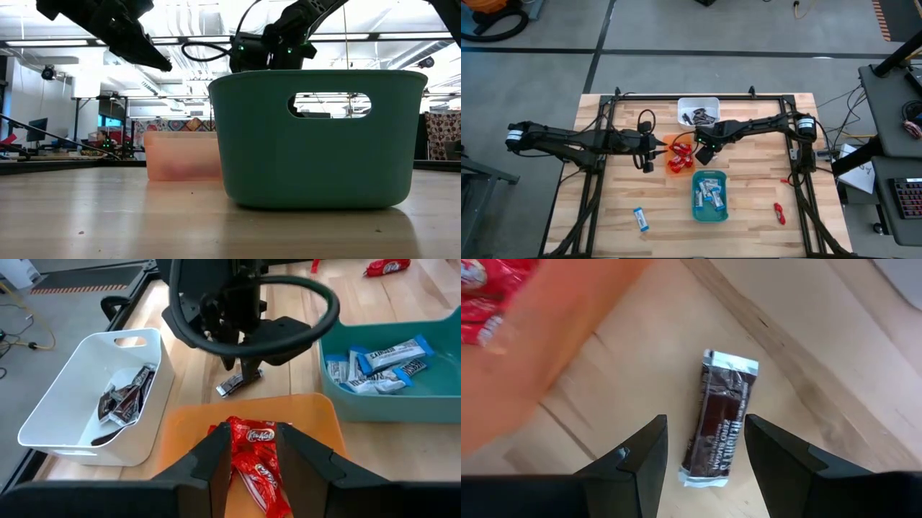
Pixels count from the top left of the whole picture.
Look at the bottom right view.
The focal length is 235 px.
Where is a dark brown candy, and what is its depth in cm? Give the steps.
Position in the image: (720, 415)
Edges: (706, 486), (732, 354)
Apparent span = sqrt((732 - 706)**2 + (486 - 354)**2) = 135 px
Real span ~ 7.5 cm
Distance from the camera = focal length * real span / apparent span = 235 * 7.5 / 135 = 13.1 cm
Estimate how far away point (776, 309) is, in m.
0.13
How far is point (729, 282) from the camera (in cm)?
12.7
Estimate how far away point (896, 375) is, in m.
0.13
